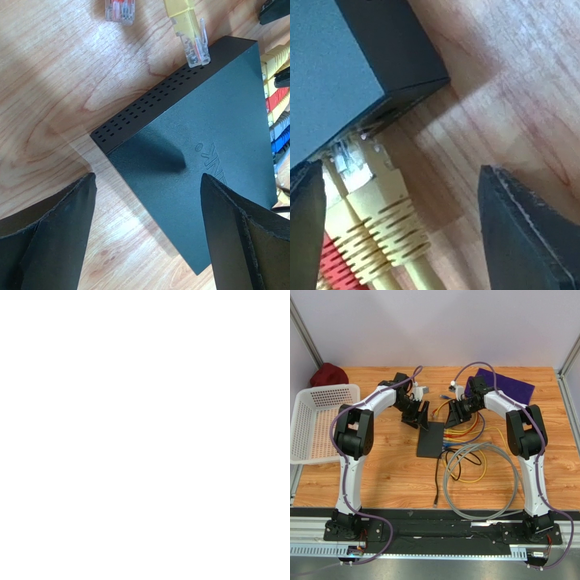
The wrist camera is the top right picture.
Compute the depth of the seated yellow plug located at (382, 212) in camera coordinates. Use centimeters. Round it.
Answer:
16 cm, roughly.
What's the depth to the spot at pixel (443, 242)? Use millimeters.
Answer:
Approximately 168 mm.
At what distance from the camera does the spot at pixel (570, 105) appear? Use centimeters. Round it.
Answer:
I'd estimate 14 cm.
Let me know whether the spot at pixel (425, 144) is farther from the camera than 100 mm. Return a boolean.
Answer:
true
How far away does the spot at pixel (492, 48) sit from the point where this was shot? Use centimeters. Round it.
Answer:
Maybe 15 cm.
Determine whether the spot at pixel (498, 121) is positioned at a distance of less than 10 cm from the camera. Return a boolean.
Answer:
false
